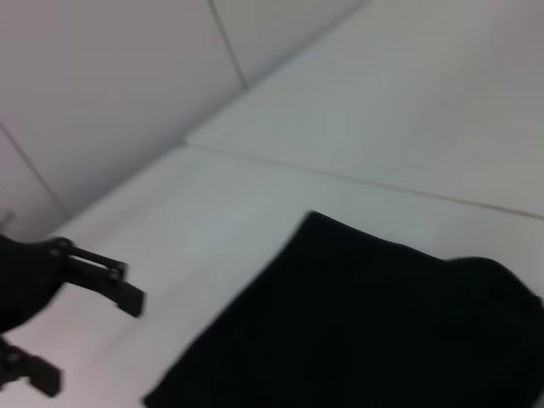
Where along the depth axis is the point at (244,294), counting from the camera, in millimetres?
519 millimetres
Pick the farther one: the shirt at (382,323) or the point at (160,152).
the point at (160,152)
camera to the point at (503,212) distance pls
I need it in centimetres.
48 centimetres
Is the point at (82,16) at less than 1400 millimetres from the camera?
yes
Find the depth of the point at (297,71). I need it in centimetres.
98 centimetres
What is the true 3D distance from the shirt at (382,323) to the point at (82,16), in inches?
26 inches
